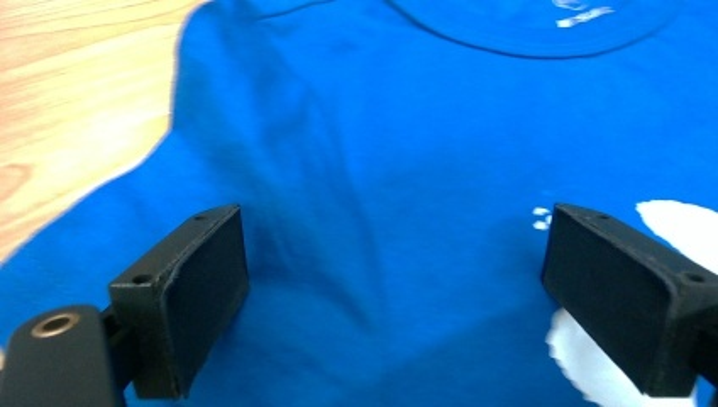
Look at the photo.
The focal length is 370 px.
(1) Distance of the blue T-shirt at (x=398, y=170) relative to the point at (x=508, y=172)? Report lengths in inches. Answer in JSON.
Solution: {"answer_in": 1.2}
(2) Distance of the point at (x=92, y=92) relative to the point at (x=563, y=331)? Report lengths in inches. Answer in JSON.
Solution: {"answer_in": 6.5}
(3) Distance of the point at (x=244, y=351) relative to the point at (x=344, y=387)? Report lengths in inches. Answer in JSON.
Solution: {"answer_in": 0.9}
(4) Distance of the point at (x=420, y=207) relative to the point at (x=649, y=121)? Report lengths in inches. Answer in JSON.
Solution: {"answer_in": 3.2}
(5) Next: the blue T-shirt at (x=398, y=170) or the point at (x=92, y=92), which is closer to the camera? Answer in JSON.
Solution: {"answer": "blue T-shirt at (x=398, y=170)"}
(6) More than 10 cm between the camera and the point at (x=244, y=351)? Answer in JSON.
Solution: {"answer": false}
